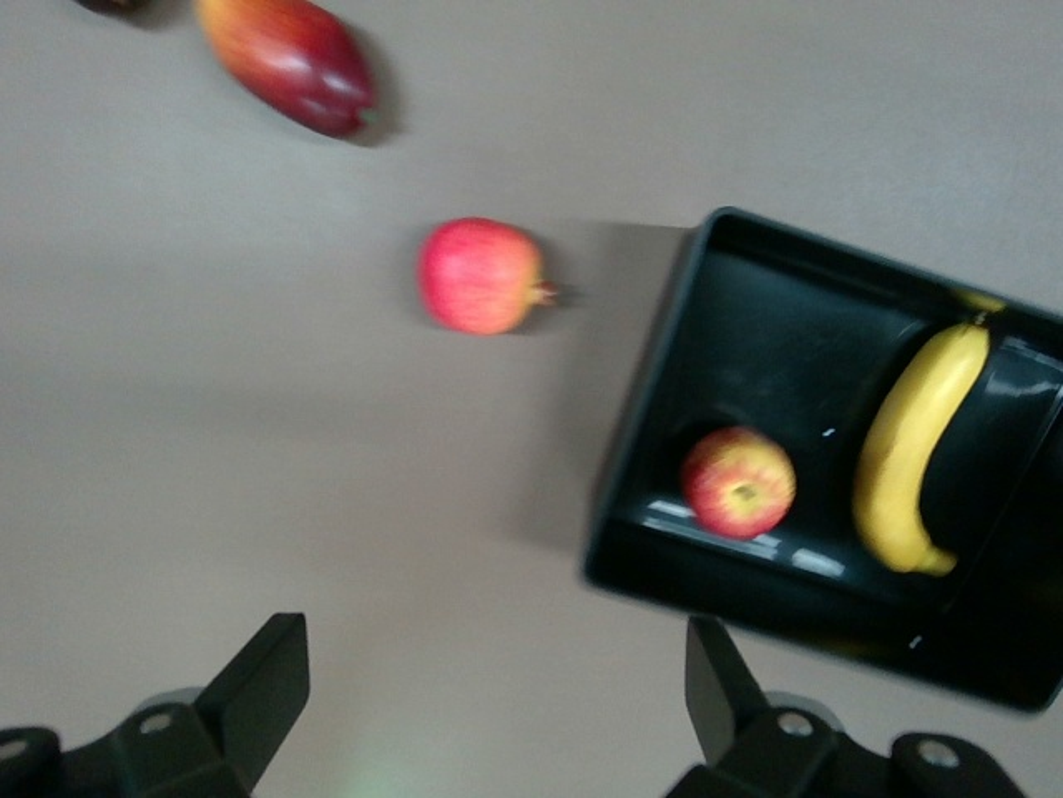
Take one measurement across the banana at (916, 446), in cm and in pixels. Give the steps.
Actual size ≈ 17.1 cm
Opposite edges: (897, 571), (933, 336)
Size in the image = √((933 - 897)² + (571 - 336)²) = 238 px
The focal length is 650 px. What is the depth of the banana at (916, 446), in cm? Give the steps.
Distance = focal length × actual size / size in the image = 650 × 17.1 / 238 = 46.7 cm
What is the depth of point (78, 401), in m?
0.495
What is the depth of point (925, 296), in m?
0.421
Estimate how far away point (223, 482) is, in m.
0.508
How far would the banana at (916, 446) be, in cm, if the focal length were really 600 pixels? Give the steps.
Distance = focal length × actual size / size in the image = 600 × 17.1 / 238 = 43.1 cm
